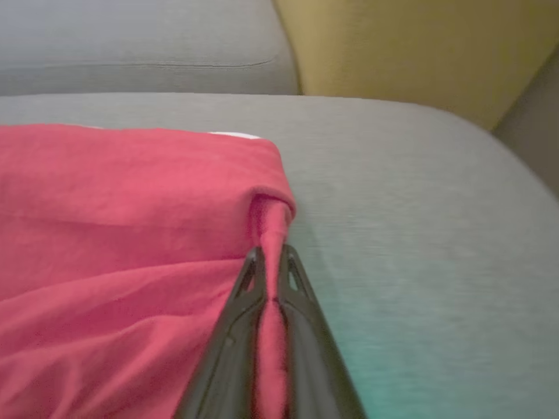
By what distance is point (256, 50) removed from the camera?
425 mm

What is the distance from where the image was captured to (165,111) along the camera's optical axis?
0.242 meters

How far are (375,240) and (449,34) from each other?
0.987 feet

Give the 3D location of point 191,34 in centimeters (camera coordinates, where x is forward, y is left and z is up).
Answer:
(40.4, 12.1, 23.8)

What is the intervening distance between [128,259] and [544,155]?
1.764 feet

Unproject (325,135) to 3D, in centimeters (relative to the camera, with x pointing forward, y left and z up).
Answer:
(23.9, -3.7, 5.9)

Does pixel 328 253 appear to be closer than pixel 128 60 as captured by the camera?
Yes

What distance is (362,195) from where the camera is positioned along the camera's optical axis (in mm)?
193

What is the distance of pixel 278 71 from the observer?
433 mm

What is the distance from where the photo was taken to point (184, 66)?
1.258 ft

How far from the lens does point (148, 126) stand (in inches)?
8.54

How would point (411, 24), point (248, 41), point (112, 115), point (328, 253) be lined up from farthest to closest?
point (248, 41) > point (411, 24) > point (112, 115) > point (328, 253)

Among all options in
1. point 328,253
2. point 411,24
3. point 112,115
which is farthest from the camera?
point 411,24

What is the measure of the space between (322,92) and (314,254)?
12.77 inches

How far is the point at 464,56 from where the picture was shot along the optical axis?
1.166 ft

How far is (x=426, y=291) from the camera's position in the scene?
5.92 inches

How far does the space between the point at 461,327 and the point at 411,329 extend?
0.091 feet

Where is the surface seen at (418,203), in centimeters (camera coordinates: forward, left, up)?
(19.6, -9.3, 0.4)

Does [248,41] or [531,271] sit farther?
[248,41]

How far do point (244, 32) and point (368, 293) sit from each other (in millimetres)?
437

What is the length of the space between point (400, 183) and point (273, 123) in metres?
0.111

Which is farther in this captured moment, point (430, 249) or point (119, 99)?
point (119, 99)

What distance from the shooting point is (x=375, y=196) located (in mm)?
194
